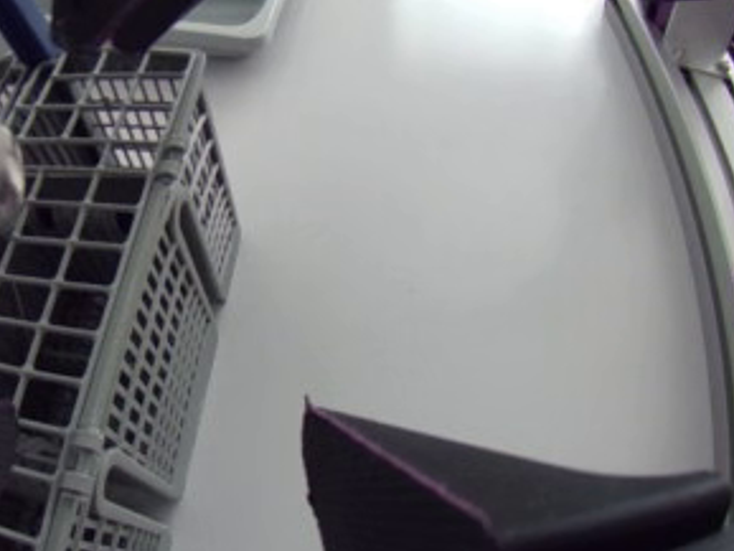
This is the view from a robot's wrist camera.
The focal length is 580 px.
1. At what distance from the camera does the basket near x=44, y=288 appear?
about 0.152 m
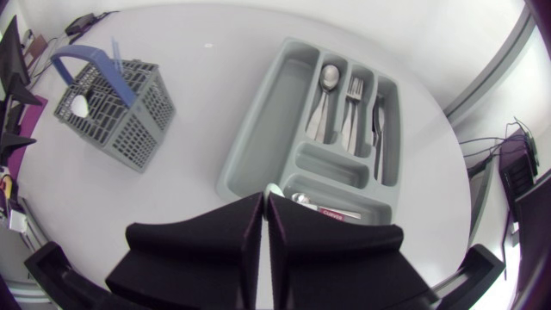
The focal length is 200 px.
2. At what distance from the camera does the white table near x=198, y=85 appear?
about 0.382 m
